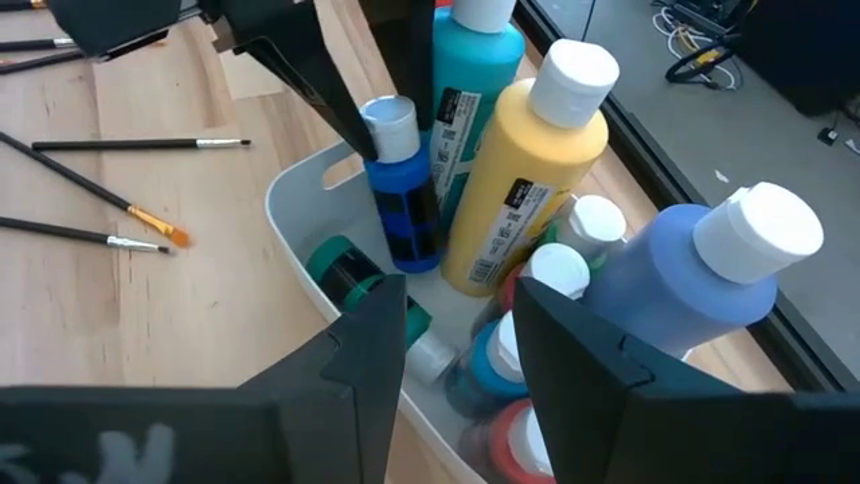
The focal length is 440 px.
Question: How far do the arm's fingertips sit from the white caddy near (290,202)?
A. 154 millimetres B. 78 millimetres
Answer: A

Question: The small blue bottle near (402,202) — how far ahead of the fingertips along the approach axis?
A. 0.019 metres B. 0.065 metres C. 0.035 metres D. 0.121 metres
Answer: D

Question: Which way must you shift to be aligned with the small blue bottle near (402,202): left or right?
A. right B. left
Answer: B

